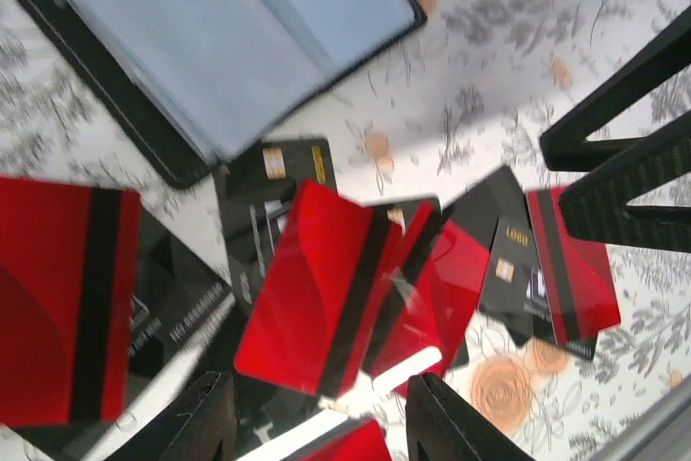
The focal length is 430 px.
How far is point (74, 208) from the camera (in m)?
0.159
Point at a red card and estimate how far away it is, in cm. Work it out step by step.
Location: (43, 320)
Edge pixels: (32, 424), (57, 183)
Apparent size = √((57 - 32)² + (424 - 183)²) = 242 px
True size ≈ 8.5 cm
Distance from the camera = focal length · true size / apparent size = 430 · 8.5 / 242 = 15.1 cm
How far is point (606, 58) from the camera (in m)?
0.272
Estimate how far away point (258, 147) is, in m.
0.186
